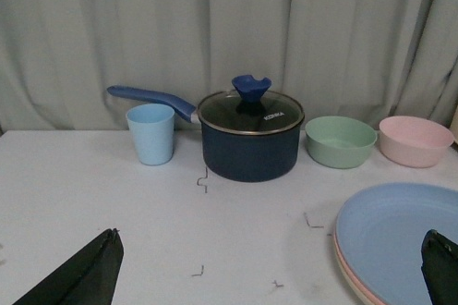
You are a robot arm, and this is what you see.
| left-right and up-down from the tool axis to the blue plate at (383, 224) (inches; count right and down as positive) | (7.4, 9.5) |
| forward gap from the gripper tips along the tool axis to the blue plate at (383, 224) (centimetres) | 28.5 |
